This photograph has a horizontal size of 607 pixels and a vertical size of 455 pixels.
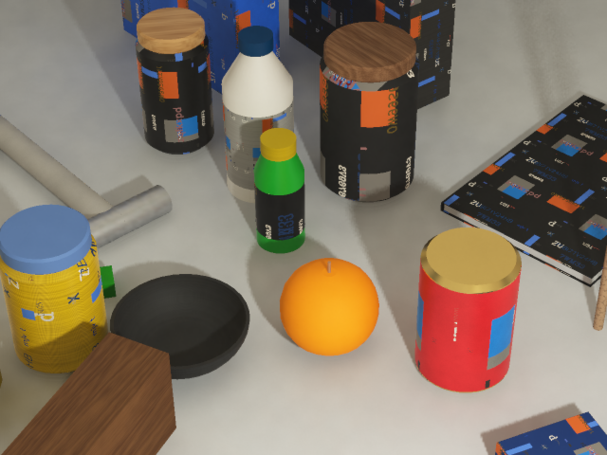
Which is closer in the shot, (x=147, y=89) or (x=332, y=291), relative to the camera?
(x=332, y=291)

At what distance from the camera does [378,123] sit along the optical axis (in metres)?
1.16

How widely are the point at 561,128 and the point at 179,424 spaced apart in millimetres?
501

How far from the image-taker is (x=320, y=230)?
119.0cm

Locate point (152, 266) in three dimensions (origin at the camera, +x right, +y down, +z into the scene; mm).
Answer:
(-129, 34, 1154)

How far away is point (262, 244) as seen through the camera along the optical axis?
116.8 centimetres

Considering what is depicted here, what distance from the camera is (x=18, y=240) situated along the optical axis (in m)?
1.00

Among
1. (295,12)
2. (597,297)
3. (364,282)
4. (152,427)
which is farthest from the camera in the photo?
(295,12)

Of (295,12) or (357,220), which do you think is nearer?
(357,220)

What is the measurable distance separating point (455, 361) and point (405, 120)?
254mm

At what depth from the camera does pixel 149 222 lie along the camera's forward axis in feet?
3.92

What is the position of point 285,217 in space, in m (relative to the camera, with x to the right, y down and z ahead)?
(-0.015, -0.008, 1.142)

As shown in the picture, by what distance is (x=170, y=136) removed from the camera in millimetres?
1261

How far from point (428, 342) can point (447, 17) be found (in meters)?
0.40

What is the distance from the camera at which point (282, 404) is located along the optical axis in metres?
1.03

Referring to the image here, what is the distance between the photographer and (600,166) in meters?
1.24

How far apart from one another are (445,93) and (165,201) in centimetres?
32.6

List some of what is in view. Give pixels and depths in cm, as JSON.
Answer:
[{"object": "can", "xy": [467, 309], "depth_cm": 97.5}, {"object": "book", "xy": [548, 193], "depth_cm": 121.1}]
